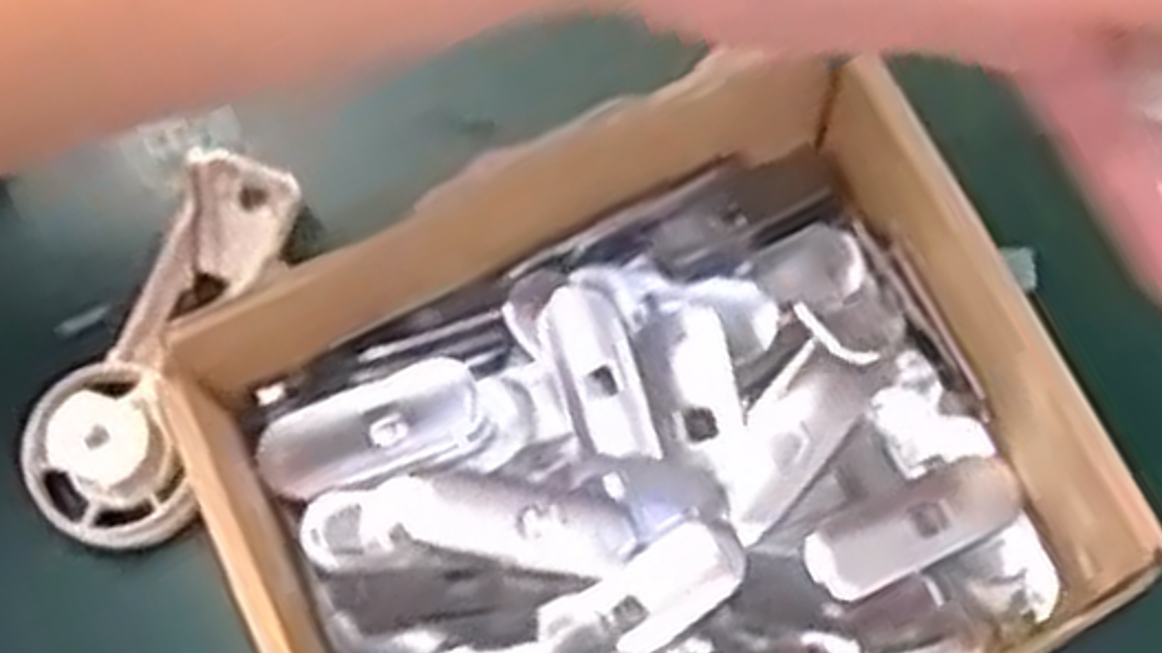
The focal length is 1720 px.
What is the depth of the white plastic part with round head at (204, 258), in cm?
39.6
